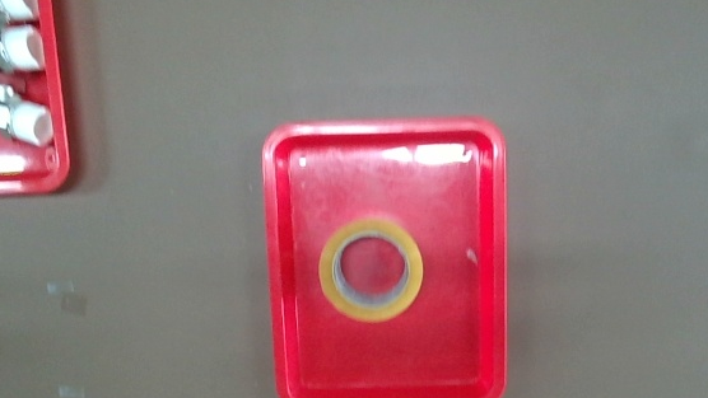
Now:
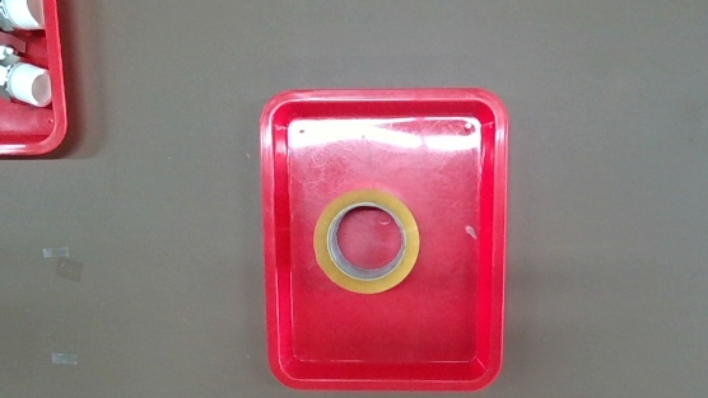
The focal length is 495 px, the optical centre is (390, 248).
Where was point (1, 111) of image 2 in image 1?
[3, 150]
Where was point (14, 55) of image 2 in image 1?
[15, 95]
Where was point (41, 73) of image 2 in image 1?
[42, 112]
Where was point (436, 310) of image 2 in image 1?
[439, 333]
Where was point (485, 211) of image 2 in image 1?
[485, 237]
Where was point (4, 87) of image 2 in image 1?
[6, 128]
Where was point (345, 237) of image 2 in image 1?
[349, 265]
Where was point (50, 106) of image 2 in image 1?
[52, 143]
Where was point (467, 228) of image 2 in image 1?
[468, 252]
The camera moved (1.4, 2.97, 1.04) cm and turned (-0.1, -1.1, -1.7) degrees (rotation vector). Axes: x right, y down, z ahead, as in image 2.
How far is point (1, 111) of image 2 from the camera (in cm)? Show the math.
In image 1: (3, 150)
Lens distortion: small
Corrected for the turn = (3, 150) rotated by (0.1, 1.1, 1.7) degrees = (21, 139)
Parallax in y = 139 - 111 = 28 px
Pixels from centre = 139 - 248 = -109 px
Depth = (focal length * move down - pixels from centre * move ahead) / parallax = (495 * 2.97 - (-109) * 1.04) / 28 = (1470.15 - (-113.36)) / 28 = 1583.51 / 28 = 56.6 cm
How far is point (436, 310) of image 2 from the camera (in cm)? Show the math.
In image 1: (439, 333)
Lens distortion: small
Corrected for the turn = (439, 333) rotated by (0.1, 1.1, 1.7) degrees = (446, 334)
Parallax in y = 334 - 310 = 24 px
Pixels from centre = 334 - 248 = 86 px
Depth = (focal length * move down - pixels from centre * move ahead) / parallax = (495 * 2.97 - 86 * 1.04) / 24 = (1470.15 - 89.44) / 24 = 1380.71 / 24 = 57.5 cm
